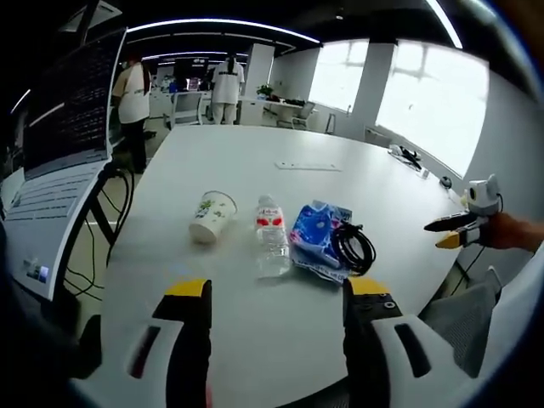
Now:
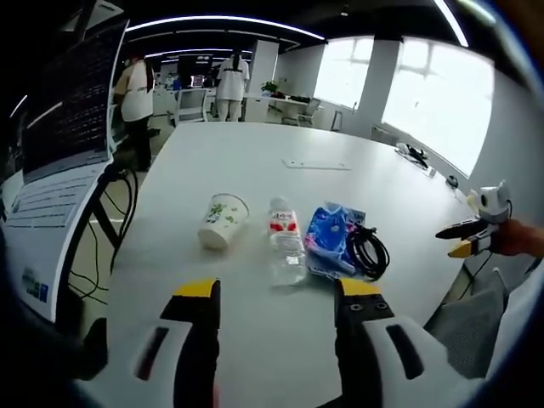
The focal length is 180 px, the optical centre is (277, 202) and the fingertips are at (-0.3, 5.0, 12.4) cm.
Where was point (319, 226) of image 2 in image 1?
[305, 223]
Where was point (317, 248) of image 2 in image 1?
[301, 243]
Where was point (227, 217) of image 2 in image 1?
[215, 211]
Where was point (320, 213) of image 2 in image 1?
[307, 211]
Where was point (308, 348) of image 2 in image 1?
[294, 339]
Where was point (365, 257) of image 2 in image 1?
[351, 253]
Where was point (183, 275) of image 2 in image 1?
[174, 268]
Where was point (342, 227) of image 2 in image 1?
[328, 223]
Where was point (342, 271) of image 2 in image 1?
[327, 265]
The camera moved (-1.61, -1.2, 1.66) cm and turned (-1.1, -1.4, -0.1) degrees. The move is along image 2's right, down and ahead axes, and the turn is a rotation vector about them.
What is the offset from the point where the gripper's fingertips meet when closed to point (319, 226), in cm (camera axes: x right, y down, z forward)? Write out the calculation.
Same point in image 1: (305, 223)
Lens distortion: small
With the camera's turn undone = (305, 223) rotated by (1.1, 1.4, 0.1) degrees = (309, 220)
Shift in x = 309 - 319 = -10 px
Pixels from centre = 309 - 277 = 32 px
Depth = (focal length * move right - pixels from centre * move ahead) / shift = (180 * (-1.61) - 32 * 1.66) / (-10) = (-289.8 - 53.12) / (-10) = -342.92 / (-10) = 34.3 cm
Right of the camera ~ 8.1 cm
Down from the camera ~ 4.7 cm
Offset = (right, down, depth) - fingertips = (8.1, 4.7, 34.3) - (-0.3, 5.0, 12.4) = (8.4, -0.3, 21.9) cm
If I closed now, would that point be between the fingertips? no
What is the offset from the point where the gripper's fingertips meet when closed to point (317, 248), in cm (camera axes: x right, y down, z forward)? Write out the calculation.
Same point in image 1: (301, 243)
Lens distortion: too large to triangulate
Depth by eye ~ 28.0 cm
Right of the camera ~ 6.4 cm
Down from the camera ~ 7.5 cm
Offset = (right, down, depth) - fingertips = (6.4, 7.5, 28.0) - (-0.3, 5.0, 12.4) = (6.7, 2.5, 15.6) cm
If I closed now, would that point be between the fingertips? no
